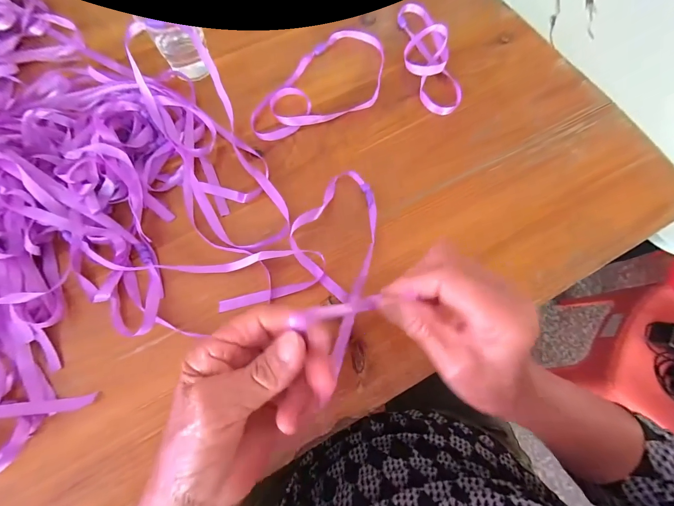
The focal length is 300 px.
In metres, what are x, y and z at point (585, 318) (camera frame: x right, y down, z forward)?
(0.845, 0.222, 1.020)

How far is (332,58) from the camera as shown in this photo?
1.231 feet

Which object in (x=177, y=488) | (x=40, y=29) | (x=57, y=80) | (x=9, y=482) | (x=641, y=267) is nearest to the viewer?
(x=177, y=488)

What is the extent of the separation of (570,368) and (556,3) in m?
0.813

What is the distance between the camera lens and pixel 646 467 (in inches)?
8.20

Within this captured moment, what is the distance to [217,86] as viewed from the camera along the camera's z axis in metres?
0.325

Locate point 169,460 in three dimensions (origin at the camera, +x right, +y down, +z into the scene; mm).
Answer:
(-83, 102, 148)

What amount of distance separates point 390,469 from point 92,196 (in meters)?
0.376

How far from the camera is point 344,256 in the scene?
0.954 ft

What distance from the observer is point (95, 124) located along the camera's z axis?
0.955 ft

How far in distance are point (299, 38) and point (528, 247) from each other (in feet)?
1.248

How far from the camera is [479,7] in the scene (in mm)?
396

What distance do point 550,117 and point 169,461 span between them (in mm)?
456

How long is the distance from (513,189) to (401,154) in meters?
0.121

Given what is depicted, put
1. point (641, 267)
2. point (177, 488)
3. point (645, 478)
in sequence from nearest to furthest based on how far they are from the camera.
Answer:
1. point (177, 488)
2. point (645, 478)
3. point (641, 267)

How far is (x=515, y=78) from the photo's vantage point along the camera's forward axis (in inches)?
14.11

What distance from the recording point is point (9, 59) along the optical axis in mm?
356

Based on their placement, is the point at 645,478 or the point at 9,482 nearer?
the point at 645,478

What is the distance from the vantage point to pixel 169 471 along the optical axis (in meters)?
0.147

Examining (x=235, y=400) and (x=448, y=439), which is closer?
(x=235, y=400)

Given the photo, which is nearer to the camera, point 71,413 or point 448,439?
point 71,413

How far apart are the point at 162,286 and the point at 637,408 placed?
90.9 centimetres

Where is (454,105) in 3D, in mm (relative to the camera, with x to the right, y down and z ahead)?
(135, -170, 344)
